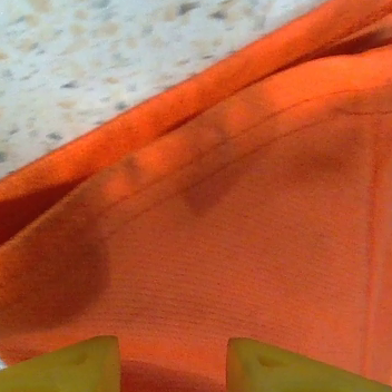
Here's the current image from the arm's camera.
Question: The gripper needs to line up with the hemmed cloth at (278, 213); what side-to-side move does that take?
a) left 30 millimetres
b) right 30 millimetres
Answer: b

